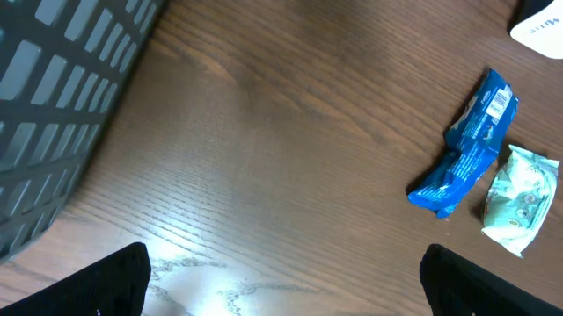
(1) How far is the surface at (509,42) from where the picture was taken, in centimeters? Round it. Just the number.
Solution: 35
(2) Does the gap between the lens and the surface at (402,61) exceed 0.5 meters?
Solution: no
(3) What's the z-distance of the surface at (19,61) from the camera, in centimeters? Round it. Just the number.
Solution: 13
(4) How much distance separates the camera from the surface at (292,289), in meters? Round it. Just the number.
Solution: 0.31
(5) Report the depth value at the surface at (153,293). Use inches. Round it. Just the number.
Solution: 11
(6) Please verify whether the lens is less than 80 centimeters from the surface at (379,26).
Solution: yes
